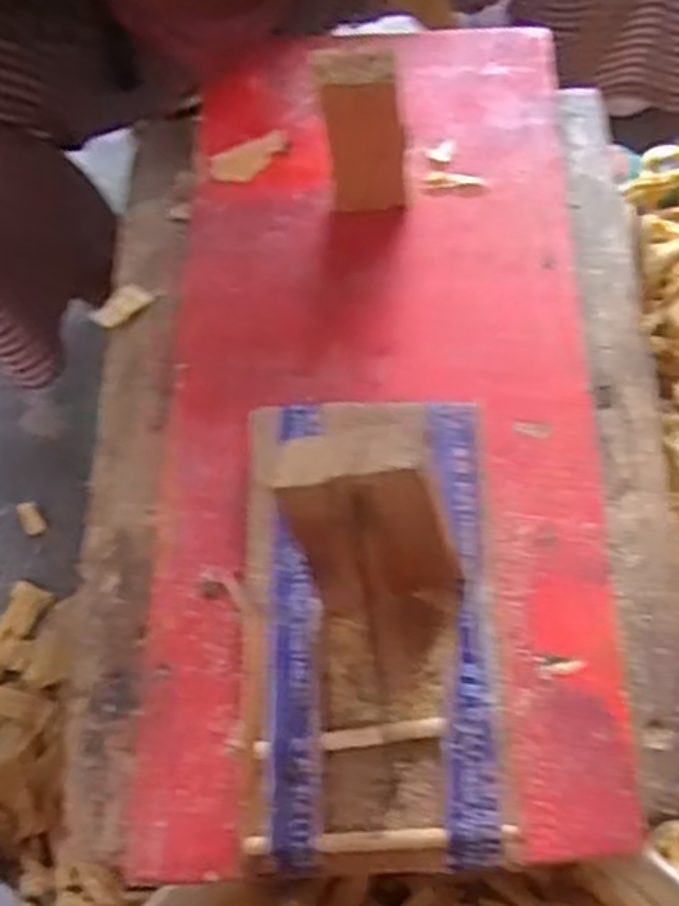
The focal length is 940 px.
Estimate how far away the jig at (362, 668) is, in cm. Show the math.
Endpoints: (380, 403), (377, 871)
Physical span ≈ 14.5 cm
Apparent span = √((380 - 377)² + (871 - 403)²) = 468 px
Depth = focal length · physical span / apparent span = 940 · 14.5 / 468 = 29.1 cm
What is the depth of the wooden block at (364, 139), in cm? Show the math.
Endpoints: (352, 47), (373, 212)
Physical span ≈ 6.8 cm
Apparent span = √((373 - 352)² + (212 - 47)²) = 166 px
Depth = focal length · physical span / apparent span = 940 · 6.8 / 166 = 38.5 cm
